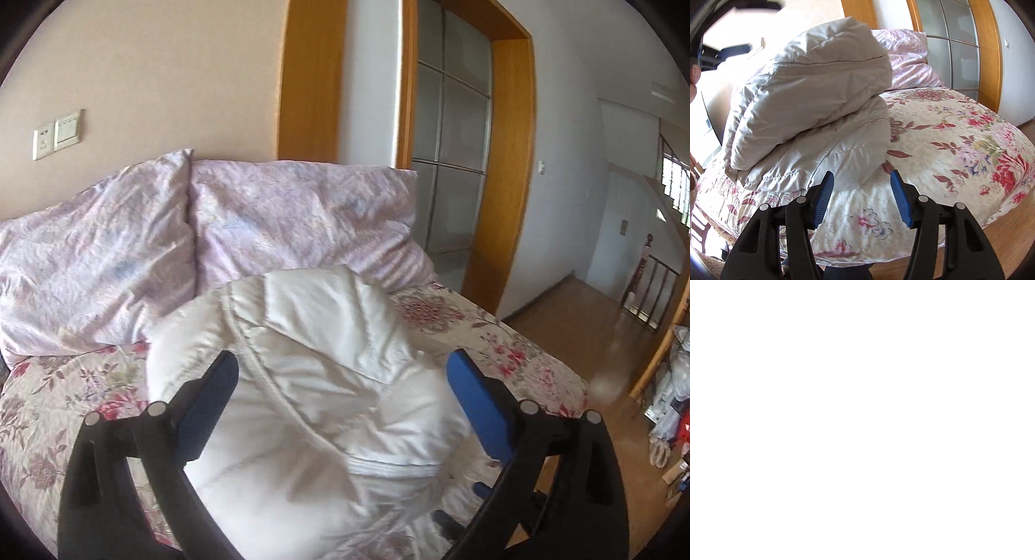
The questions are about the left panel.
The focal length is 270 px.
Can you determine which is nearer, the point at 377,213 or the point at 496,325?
the point at 496,325

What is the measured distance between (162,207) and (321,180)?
335 mm

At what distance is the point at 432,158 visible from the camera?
3.666 feet

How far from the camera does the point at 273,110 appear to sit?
1.707 ft

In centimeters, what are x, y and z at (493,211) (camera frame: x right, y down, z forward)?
(87.5, -40.4, 133.1)

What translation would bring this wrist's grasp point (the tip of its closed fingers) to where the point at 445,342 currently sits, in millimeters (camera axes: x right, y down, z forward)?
(193, 81, 332)

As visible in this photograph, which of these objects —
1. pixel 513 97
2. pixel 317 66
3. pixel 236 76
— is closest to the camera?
pixel 236 76

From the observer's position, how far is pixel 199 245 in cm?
46.4

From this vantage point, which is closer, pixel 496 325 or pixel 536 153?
pixel 496 325

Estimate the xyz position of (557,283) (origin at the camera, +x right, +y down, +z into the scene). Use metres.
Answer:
(2.422, 0.031, 2.280)

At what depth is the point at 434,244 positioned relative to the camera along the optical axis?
1.35 metres

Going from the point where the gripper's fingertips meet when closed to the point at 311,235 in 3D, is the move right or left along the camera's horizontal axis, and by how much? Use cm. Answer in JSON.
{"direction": "left", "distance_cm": 6.4}

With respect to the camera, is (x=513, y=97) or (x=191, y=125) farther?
(x=513, y=97)

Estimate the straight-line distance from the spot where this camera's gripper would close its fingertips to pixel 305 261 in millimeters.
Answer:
395

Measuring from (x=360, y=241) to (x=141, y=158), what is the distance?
0.55 m

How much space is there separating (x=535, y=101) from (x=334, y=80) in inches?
49.17

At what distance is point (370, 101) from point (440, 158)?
0.68 m

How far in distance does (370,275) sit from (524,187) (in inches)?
46.90

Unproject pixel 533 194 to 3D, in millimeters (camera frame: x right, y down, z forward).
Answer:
(1121, -512, 1210)

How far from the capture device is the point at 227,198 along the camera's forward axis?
18.25 inches

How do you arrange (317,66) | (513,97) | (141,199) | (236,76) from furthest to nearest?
(513,97)
(317,66)
(236,76)
(141,199)

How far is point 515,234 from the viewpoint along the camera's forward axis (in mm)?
1246

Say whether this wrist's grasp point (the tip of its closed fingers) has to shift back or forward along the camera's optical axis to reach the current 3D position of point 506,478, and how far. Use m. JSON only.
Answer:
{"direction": "back", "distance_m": 0.089}

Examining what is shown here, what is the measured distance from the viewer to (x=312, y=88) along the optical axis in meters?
0.52

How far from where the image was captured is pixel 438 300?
60.1 centimetres

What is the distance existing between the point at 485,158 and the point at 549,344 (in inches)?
53.51

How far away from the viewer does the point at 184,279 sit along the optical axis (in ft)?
1.43
